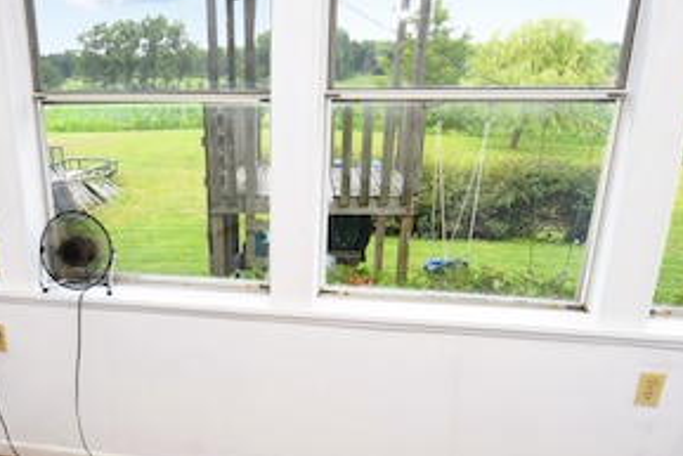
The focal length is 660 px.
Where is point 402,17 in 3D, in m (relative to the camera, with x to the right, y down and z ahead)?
(0.16, -0.63, 2.19)

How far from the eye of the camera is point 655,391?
88.0 inches

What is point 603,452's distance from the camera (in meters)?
2.29

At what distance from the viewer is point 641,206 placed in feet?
7.01

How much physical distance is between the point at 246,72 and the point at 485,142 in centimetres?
80

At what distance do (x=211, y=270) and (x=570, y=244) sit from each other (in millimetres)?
1224

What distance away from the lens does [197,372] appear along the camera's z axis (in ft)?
7.61

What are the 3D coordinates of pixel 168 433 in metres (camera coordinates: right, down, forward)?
(-0.67, 0.79, 2.38)

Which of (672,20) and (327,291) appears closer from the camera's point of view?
(672,20)

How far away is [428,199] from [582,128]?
0.49 m

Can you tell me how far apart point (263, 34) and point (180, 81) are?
1.05 ft

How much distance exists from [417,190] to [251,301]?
0.67 metres

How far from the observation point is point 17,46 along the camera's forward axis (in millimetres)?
2170

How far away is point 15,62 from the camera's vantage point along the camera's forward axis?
2163 mm

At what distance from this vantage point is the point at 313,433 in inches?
92.3

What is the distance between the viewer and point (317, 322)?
2.27m

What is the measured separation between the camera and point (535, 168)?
7.50ft

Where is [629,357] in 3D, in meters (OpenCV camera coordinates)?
(0.87, 0.42, 2.23)

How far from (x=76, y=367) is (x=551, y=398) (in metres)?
1.68
